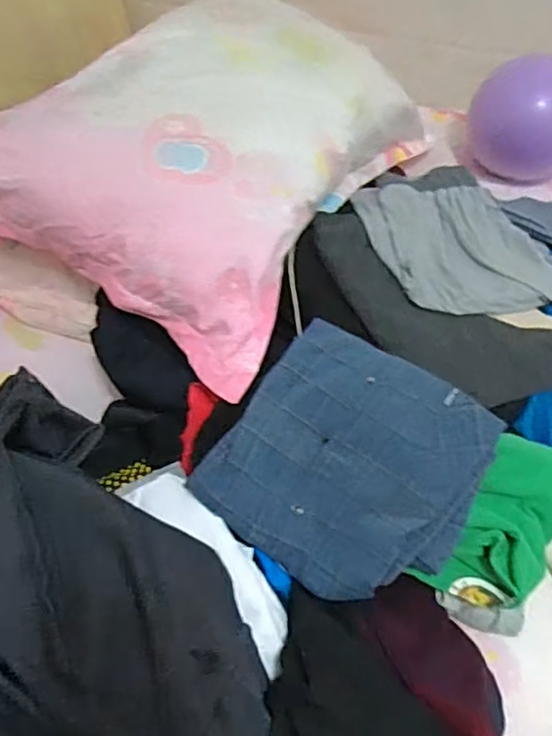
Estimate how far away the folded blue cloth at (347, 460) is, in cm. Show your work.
Endpoints: (253, 389), (456, 544)
Actual size: about 26.2 cm
Apparent size = sqrt((456 - 253)^2 + (544 - 389)^2) = 255 px
Focal length: about 620 px
Distance = focal length * actual size / apparent size = 620 * 26.2 / 255 = 63.7 cm
